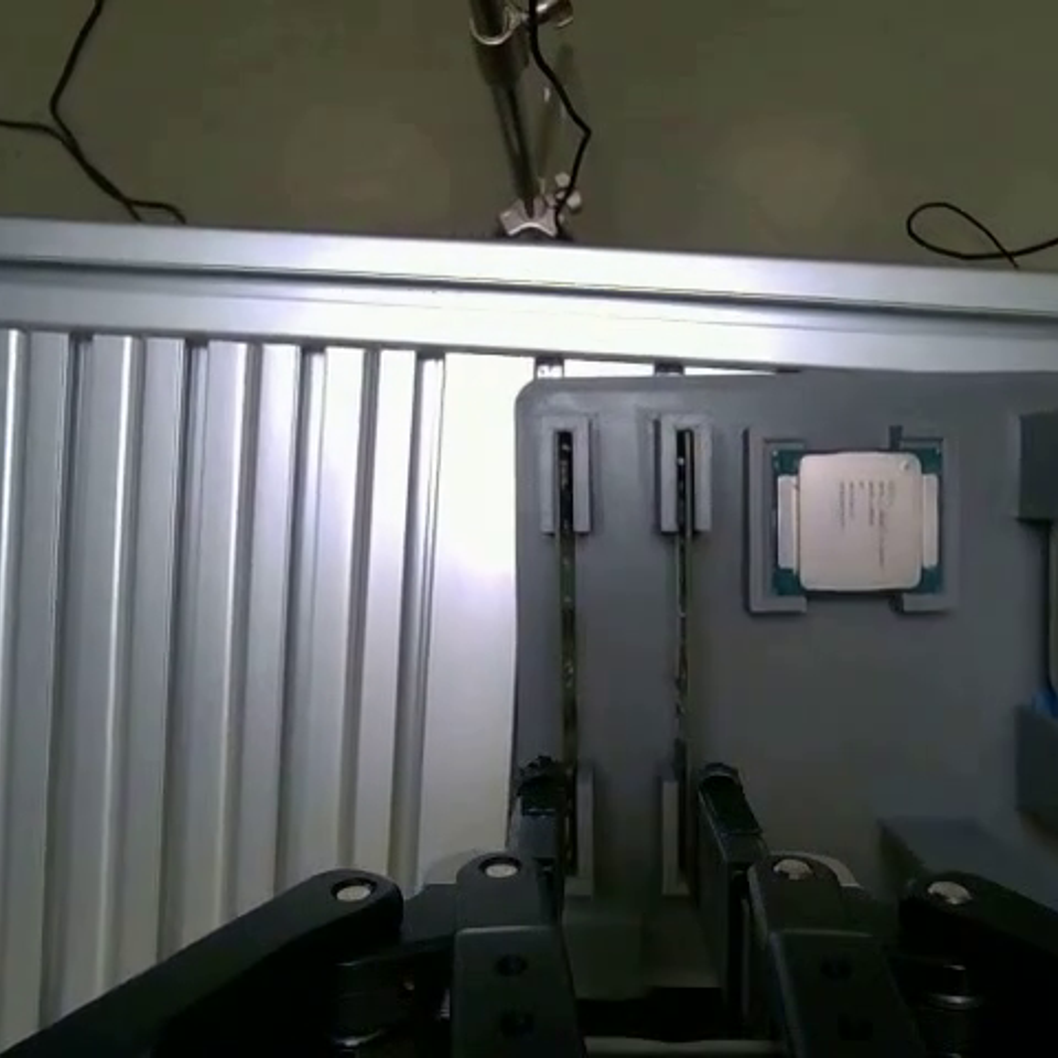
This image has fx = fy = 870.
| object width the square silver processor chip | 4.8 cm |
